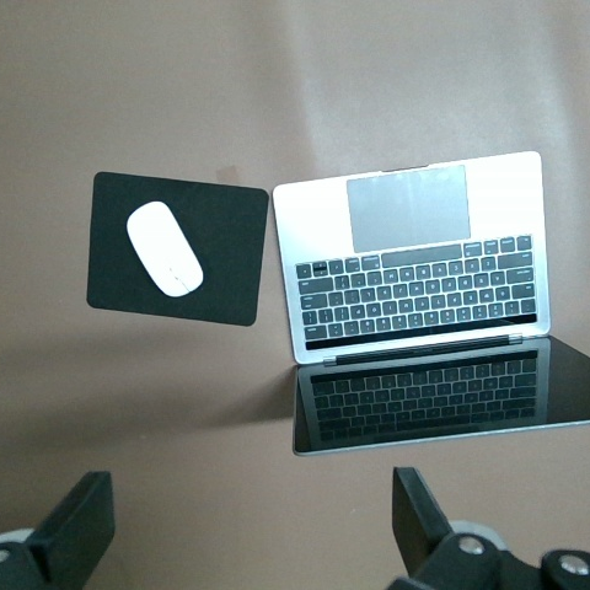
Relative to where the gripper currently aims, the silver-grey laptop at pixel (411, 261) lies 155 millimeters right and 73 millimeters up.
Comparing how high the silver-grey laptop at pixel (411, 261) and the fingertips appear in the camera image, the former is higher.
